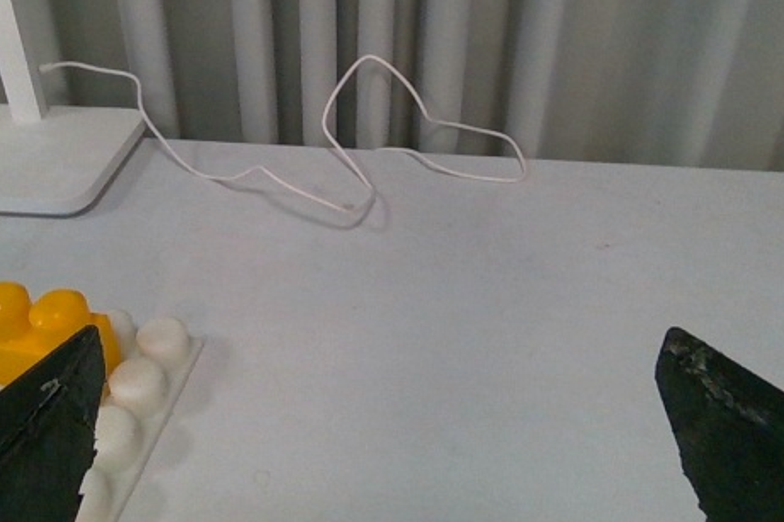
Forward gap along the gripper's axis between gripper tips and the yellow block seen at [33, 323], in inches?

Approximately 6.3 inches.

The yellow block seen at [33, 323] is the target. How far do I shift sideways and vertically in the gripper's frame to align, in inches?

Move 5.3 inches to the left and 5.4 inches down.

